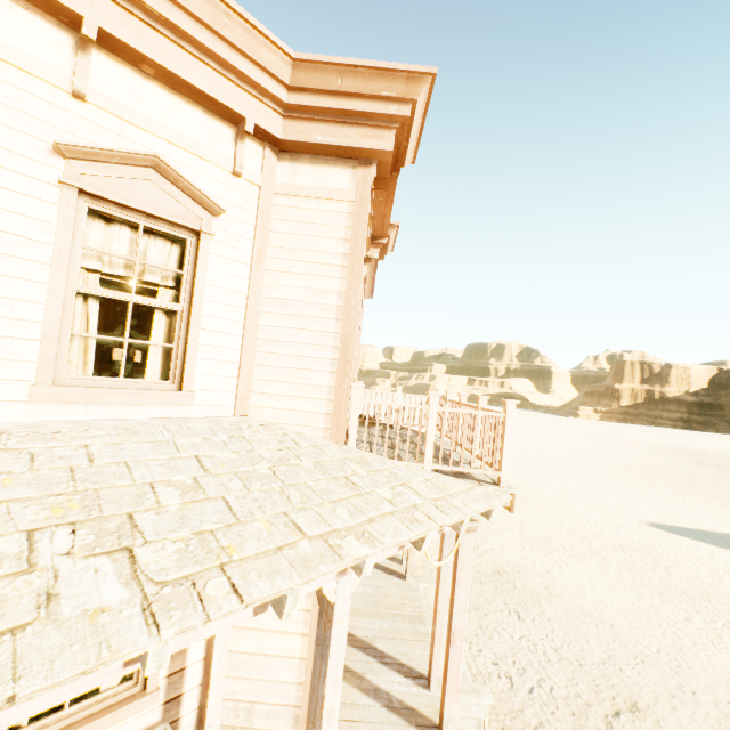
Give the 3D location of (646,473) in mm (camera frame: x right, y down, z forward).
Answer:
(19318, 7484, 25078)

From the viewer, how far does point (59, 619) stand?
5.15 ft

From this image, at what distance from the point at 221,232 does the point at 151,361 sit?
1.57 meters

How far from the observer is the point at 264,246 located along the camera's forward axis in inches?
171

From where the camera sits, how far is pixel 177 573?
77.2 inches

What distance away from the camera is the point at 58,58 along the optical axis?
2.99m

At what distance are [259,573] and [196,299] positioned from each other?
9.16 ft

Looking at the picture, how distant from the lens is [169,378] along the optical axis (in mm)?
3799

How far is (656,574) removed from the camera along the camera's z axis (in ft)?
33.1

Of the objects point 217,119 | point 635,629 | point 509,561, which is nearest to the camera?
point 217,119

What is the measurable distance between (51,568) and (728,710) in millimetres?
9288

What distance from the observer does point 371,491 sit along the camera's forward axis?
135 inches

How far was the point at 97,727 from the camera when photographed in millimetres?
3350

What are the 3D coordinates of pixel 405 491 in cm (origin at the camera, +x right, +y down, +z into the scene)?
(40, 125, 362)

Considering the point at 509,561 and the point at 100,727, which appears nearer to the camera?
the point at 100,727

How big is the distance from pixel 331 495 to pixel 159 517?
1.33 meters

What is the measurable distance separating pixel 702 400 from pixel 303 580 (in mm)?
102907

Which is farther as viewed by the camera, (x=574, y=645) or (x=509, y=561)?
(x=509, y=561)

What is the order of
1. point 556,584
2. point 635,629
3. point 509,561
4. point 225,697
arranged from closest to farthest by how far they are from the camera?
point 225,697, point 635,629, point 556,584, point 509,561

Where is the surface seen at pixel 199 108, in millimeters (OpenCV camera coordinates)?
(-1717, -2649, 3775)

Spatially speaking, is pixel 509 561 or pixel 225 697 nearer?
pixel 225 697

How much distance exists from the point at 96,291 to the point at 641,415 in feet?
327

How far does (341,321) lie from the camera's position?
4.36 meters
